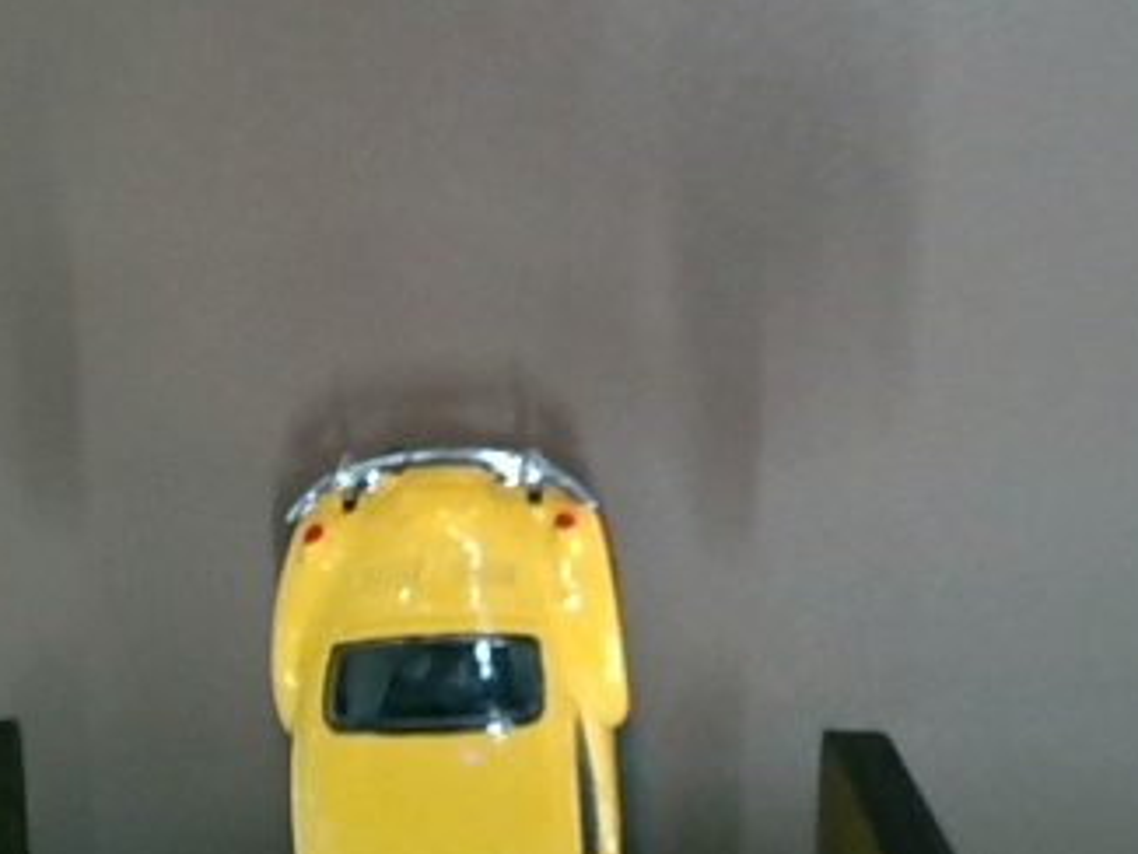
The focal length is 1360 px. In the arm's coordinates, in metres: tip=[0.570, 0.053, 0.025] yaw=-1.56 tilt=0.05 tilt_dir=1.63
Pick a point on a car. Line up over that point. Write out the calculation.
Car: pixel (449, 628)
Where the gripper would land: (434, 760)
Offset right in the image ≈ 0.002 m
Offset up in the image ≈ 0.017 m
Image right, in the arm's axes = (cos(yaw), sin(yaw)) = (cos(-1.56), sin(-1.56)) = (0.011, -1.000)
Image up, in the arm's axes = (-sin(yaw), cos(yaw)) = (1.000, 0.011)
Move = offset right × image right + offset up × image up = 0.002 × (0.011, -1.000) + 0.017 × (1.000, 0.011) = (0.017, -0.002) m
Goal = tip + move = (0.570, 0.053) + (0.017, -0.002) = (0.587, 0.051) m
Length of the move = √(0.017² + (-0.002)²) = 0.017 m
Lined up before the move (within 0.02 m)? 0.017 < 0.02, so yes
